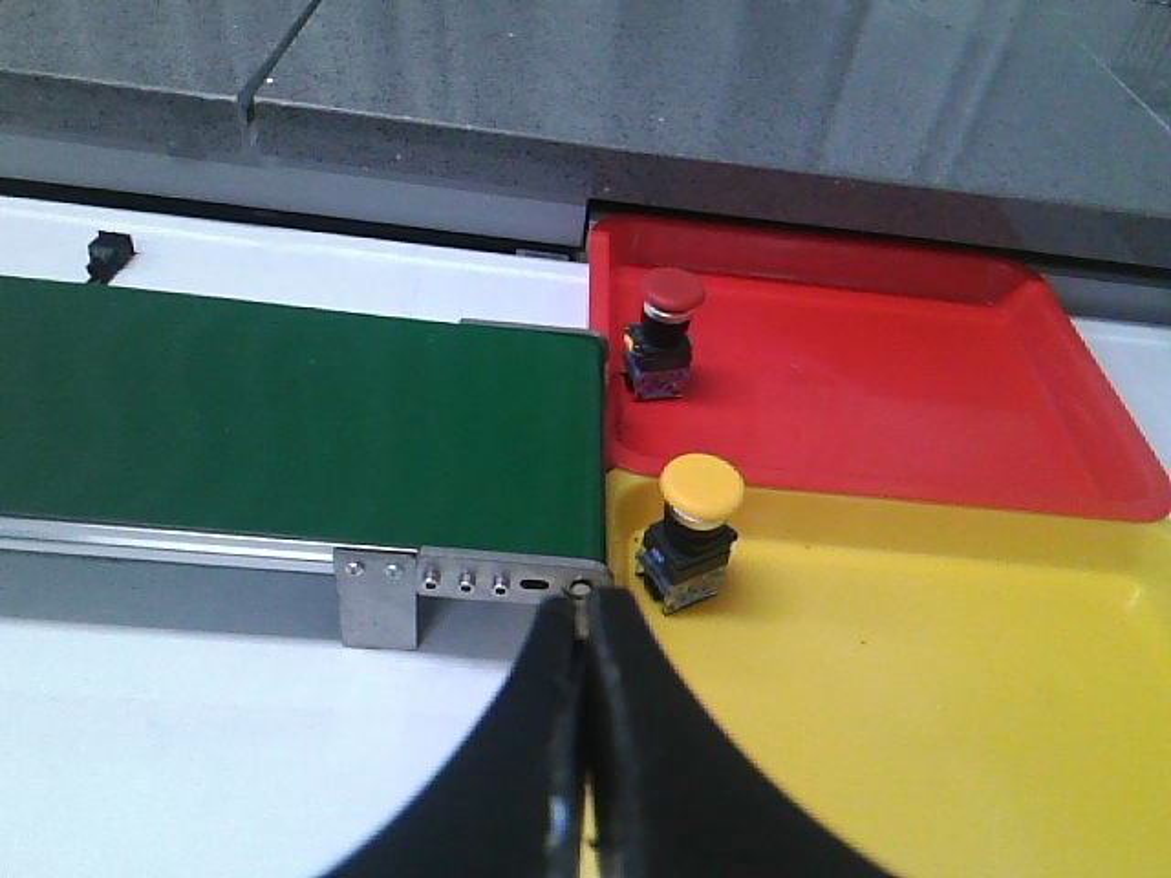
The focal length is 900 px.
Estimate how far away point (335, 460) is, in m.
0.394
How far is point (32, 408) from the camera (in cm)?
39.5
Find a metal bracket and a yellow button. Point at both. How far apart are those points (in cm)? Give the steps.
Metal bracket: pixel (379, 580), depth ~ 37.2 cm
Yellow button: pixel (701, 485), depth ~ 39.8 cm
Gap across the image ~ 14.1 cm
Depth gap = 39.8 - 37.2 = 2.6 cm
Total distance = sqrt(gap across the image**2 + depth gap**2) = sqrt(14.1**2 + 2.6**2) = 14.3 cm
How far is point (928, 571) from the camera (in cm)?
47.1
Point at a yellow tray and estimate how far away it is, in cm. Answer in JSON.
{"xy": [945, 675], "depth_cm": 42.7}
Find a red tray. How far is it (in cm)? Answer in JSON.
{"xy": [864, 366], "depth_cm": 59.3}
